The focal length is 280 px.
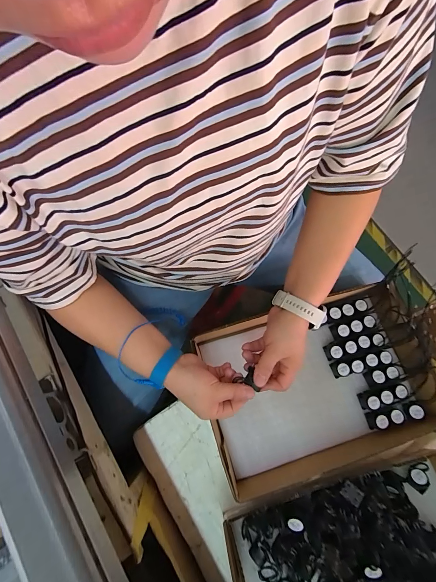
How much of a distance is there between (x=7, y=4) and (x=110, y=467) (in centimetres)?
44.1

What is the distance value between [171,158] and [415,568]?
1.977 ft

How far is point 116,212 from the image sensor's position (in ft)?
0.758

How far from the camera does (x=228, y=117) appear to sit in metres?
0.197

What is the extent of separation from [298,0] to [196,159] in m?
0.107

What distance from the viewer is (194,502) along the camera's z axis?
0.444 metres

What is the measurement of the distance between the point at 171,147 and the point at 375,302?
45.7 cm

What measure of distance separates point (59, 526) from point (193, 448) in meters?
0.255

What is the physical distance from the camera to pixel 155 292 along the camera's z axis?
0.465 m

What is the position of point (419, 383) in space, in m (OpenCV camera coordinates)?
(0.338, 0.155, 0.465)

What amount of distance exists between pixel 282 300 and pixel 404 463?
0.340 m

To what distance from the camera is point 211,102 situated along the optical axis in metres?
0.189

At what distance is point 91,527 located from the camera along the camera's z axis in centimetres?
26.2

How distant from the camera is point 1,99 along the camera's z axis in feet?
0.532

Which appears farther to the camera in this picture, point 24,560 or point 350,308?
point 350,308

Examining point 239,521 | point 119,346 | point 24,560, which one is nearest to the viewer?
point 24,560

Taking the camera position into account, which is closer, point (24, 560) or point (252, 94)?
point (252, 94)

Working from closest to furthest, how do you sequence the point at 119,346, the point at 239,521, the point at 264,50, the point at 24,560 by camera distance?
1. the point at 264,50
2. the point at 24,560
3. the point at 119,346
4. the point at 239,521

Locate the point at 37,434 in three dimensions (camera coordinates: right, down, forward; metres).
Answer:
(-0.175, 0.139, 0.269)

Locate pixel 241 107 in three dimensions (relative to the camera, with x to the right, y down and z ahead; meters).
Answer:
(0.016, -0.127, 0.192)

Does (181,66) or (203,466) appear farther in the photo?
(203,466)

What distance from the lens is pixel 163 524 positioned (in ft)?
1.348

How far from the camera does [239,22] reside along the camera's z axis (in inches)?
6.31
